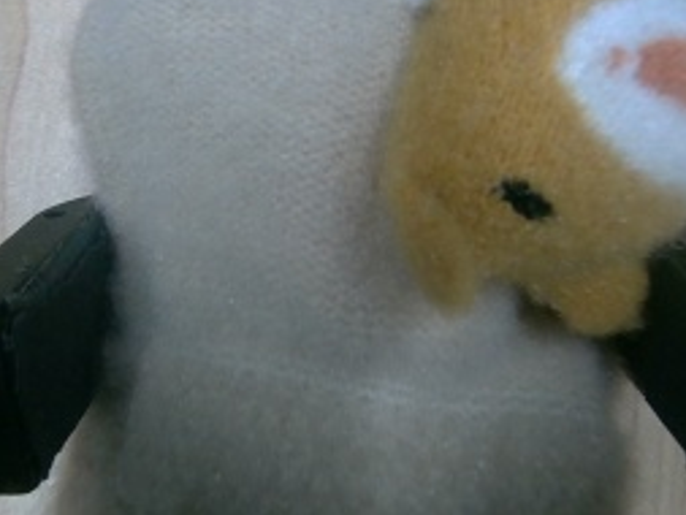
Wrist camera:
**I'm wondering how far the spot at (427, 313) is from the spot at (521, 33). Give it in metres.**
0.030 m.

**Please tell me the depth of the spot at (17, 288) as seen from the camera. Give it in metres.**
0.067 m.

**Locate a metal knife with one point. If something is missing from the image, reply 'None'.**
None

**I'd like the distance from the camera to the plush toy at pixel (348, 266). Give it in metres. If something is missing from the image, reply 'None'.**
0.064 m.

